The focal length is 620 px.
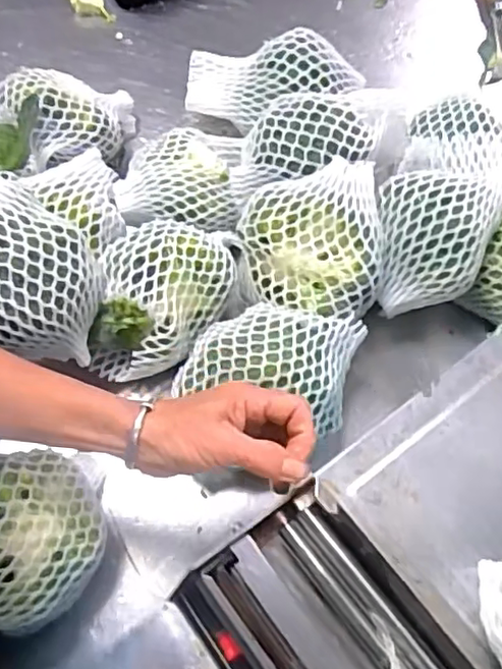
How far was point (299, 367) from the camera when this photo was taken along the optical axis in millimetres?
530

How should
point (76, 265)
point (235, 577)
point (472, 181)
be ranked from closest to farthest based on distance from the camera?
point (235, 577) → point (76, 265) → point (472, 181)

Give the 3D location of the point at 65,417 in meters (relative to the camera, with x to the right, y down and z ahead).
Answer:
(-0.122, 0.055, 0.396)

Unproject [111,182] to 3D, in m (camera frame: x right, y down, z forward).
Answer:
(-0.141, -0.151, 0.608)

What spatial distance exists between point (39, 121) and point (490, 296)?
47.2 cm

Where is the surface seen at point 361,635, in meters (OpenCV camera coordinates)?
(0.064, 0.182, 0.388)

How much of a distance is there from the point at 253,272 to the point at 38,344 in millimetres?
217

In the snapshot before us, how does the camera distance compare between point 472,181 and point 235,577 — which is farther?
point 472,181

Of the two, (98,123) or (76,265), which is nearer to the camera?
(76,265)

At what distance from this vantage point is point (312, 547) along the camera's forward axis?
405 millimetres

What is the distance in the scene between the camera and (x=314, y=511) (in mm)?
407

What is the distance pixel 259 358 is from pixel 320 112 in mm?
256

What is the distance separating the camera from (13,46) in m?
0.782

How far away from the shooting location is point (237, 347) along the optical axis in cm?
53.2

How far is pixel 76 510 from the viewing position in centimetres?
48.3

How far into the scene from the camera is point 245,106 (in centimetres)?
69.0

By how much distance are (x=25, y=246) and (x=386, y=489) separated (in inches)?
12.54

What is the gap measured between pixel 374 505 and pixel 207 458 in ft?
0.367

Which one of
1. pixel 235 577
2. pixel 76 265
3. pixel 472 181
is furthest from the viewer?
pixel 472 181

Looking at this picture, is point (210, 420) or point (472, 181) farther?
point (472, 181)

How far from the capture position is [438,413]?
437mm

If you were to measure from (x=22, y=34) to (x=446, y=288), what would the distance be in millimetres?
625

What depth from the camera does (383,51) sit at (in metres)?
0.832
